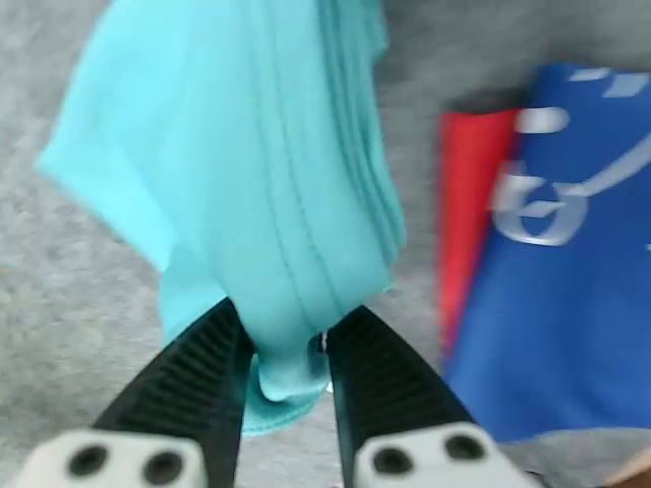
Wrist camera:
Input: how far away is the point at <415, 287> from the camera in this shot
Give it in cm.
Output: about 23.5 cm
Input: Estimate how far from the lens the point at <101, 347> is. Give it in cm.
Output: about 26.9 cm
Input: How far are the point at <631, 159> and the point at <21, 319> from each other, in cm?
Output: about 31.3 cm
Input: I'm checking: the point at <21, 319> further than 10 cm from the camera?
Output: yes
